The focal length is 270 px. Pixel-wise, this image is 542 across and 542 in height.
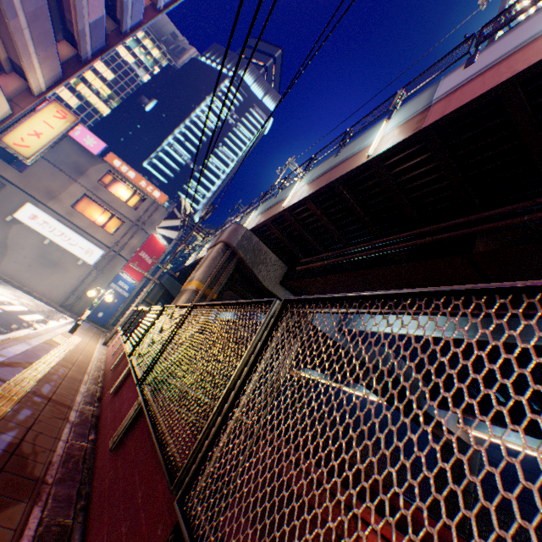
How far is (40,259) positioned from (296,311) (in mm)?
26016

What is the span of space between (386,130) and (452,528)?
1043 cm

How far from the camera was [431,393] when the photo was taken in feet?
73.1

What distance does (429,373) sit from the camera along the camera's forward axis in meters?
22.2

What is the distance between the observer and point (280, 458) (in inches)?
583

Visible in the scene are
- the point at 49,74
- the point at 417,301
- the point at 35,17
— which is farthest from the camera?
the point at 49,74

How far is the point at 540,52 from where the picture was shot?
532 cm

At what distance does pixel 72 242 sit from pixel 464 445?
132 feet

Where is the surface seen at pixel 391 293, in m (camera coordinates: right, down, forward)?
(0.47, 0.09, 1.05)

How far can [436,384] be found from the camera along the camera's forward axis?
2238cm

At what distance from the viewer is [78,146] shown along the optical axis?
74.6ft

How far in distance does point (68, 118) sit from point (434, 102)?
1651cm

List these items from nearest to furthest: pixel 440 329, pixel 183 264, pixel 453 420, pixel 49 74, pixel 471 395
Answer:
pixel 440 329, pixel 49 74, pixel 471 395, pixel 453 420, pixel 183 264

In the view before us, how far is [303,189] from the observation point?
40.9 ft

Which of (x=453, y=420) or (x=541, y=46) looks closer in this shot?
(x=541, y=46)

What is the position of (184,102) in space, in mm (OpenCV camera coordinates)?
(-18438, -35707, 57562)

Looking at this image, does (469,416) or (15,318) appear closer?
(15,318)

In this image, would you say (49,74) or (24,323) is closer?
(24,323)

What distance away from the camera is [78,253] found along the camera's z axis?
21.7 meters

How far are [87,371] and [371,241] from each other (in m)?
10.8

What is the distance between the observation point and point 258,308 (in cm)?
205

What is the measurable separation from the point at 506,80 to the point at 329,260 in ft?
27.8

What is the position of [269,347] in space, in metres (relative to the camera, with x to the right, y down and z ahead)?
(-0.01, 0.44, 1.56)
